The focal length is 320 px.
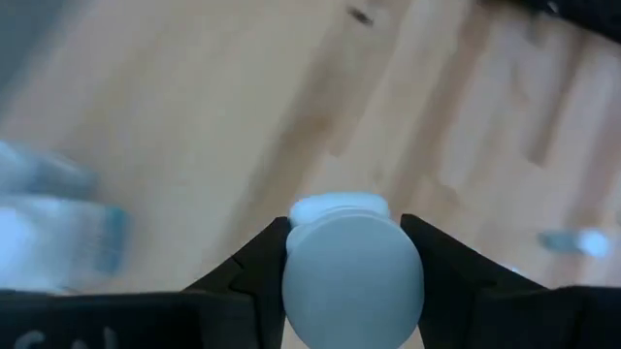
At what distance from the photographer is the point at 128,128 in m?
0.386

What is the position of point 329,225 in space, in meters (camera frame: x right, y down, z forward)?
(0.004, 0.013, 0.084)

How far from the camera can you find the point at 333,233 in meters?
0.084

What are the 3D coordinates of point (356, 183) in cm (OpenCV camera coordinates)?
(5.3, 0.7, 38.6)

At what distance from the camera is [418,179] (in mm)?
390

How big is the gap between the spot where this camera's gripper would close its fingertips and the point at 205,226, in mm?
298

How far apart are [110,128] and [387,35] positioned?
0.376 meters

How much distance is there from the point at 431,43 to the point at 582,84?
21.2cm

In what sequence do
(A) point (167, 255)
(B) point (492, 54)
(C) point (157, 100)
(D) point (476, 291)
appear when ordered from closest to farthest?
(D) point (476, 291)
(A) point (167, 255)
(C) point (157, 100)
(B) point (492, 54)

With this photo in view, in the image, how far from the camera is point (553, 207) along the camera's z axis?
15.38 inches

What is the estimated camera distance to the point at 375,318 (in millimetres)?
85

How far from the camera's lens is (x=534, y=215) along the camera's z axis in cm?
38.8

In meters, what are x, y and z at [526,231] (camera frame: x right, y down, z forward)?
(0.263, 0.066, 0.385)

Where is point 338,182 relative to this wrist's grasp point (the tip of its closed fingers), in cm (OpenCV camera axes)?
(2.0, -1.3, 27.6)

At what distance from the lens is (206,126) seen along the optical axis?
390mm

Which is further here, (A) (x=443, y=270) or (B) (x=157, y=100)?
(B) (x=157, y=100)

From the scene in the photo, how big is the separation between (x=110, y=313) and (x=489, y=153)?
1.451ft

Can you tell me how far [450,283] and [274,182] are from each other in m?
0.323

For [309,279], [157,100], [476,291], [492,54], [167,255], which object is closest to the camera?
[476,291]

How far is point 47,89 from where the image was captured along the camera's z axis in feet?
1.265

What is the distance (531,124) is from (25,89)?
0.642 meters

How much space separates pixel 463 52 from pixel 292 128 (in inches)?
9.95

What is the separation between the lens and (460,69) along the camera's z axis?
1.364 feet

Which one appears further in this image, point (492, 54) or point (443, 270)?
point (492, 54)

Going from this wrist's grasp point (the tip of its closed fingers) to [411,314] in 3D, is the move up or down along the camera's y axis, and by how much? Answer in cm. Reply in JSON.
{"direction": "down", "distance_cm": 1.8}

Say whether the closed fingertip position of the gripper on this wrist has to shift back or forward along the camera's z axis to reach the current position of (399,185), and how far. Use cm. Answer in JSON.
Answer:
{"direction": "forward", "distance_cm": 27.8}

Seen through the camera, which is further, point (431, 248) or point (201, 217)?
point (201, 217)
